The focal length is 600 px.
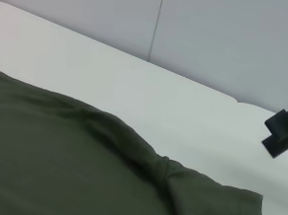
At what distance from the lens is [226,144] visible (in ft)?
2.41

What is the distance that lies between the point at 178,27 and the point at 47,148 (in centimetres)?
47.0

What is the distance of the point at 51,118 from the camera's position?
0.69 m

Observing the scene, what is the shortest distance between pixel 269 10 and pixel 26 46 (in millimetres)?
381

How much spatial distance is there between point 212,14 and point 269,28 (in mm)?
102

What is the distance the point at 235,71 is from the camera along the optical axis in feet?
3.15

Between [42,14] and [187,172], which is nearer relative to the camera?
[187,172]

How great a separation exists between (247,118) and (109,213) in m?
0.41

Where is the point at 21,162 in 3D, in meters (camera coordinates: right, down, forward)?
(-0.113, 0.051, 0.562)

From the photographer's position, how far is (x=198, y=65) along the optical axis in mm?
1001

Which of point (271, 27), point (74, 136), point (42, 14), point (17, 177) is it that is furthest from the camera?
point (42, 14)

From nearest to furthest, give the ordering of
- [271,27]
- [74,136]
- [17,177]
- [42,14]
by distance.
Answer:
[17,177]
[74,136]
[271,27]
[42,14]

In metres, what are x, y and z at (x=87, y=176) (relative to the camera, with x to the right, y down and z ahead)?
(-0.053, 0.064, 0.562)

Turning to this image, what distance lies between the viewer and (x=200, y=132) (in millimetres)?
760

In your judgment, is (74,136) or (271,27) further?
(271,27)

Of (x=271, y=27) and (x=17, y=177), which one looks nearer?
(x=17, y=177)

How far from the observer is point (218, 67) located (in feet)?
3.21

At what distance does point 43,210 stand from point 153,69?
0.56 meters

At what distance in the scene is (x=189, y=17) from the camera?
998 millimetres

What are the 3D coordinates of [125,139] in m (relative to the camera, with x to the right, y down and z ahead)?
(-0.020, 0.034, 0.640)

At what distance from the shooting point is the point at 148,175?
0.59 metres

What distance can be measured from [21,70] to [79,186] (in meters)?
0.34

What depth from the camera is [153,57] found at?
1051 millimetres
